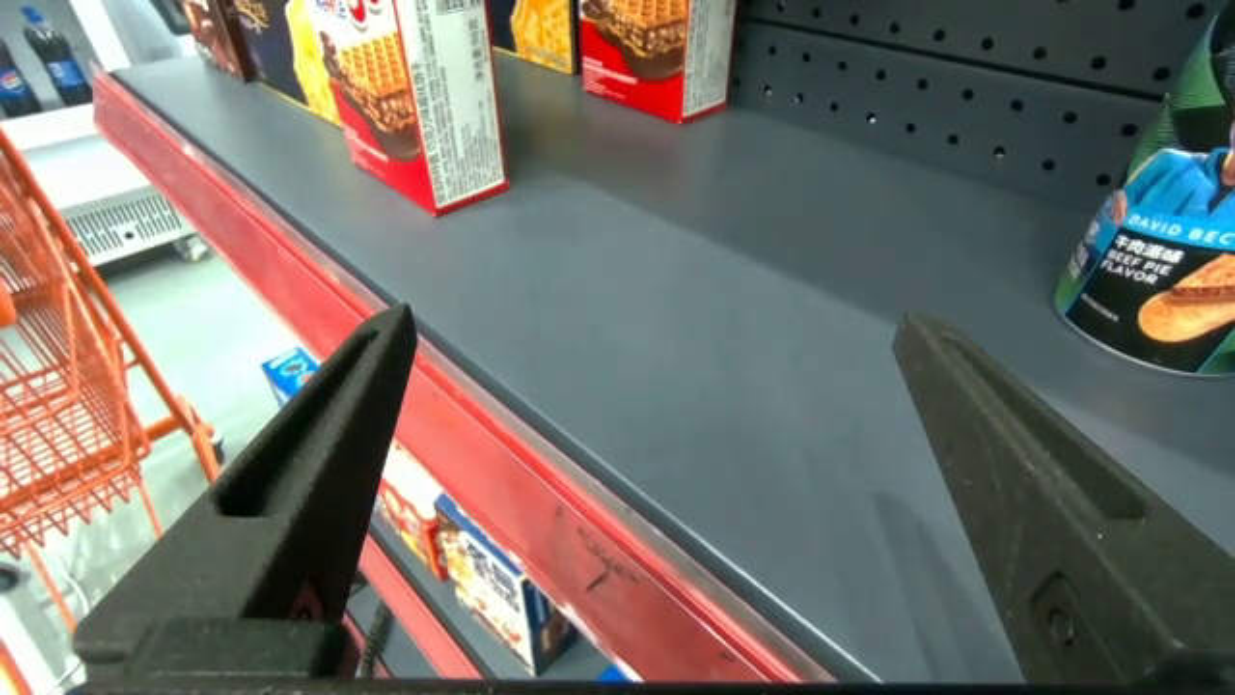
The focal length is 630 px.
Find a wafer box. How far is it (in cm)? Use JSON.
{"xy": [653, 41], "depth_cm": 41.6}
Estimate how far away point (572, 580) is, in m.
0.209
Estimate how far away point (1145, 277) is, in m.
0.235
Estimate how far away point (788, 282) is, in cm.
29.2
